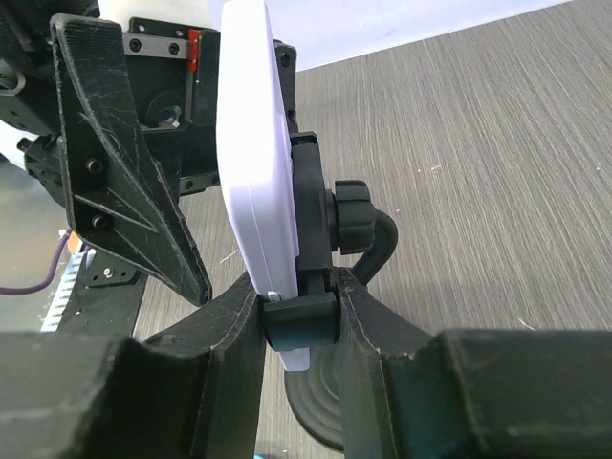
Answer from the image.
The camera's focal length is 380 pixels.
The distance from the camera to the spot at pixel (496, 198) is 35.7 cm.
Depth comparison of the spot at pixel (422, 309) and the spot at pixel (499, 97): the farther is the spot at pixel (499, 97).
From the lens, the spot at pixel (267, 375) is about 32.6 cm away.
